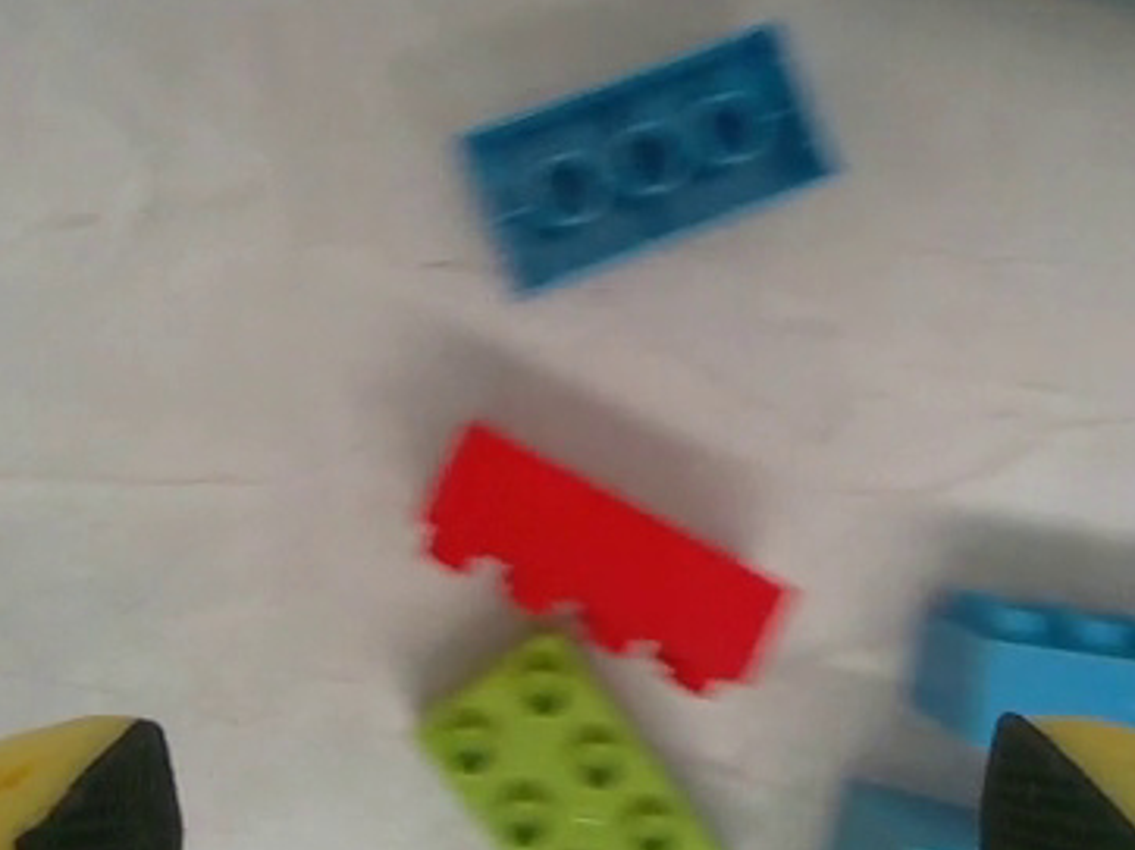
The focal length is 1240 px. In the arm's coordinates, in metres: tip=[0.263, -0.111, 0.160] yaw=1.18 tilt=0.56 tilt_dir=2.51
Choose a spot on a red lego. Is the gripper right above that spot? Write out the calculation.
Red lego: pixel (603, 559)
Spot straight below the gripper: (466, 570)
Gap right in the image ≈ 0.022 m
Gap up in the image ≈ 0.005 m
Image right, in the arm's axes = (cos(yaw), sin(yaw)) = (cos(1.18), sin(1.18)) = (0.381, 0.925)
Image up, in the arm's axes = (-sin(yaw), cos(yaw)) = (-0.925, 0.381)
Move = gap right × image right + gap up × image up = 0.022 × (0.381, 0.925) + 0.005 × (-0.925, 0.381) = (0.004, 0.022) m
Target = tip + move = (0.263, -0.111) + (0.004, 0.022) = (0.267, -0.089) m
Length of the move = √(0.004² + 0.022²) = 0.022 m
Lined up (within 0.02 m)? 0.022 ≥ 0.02, so no
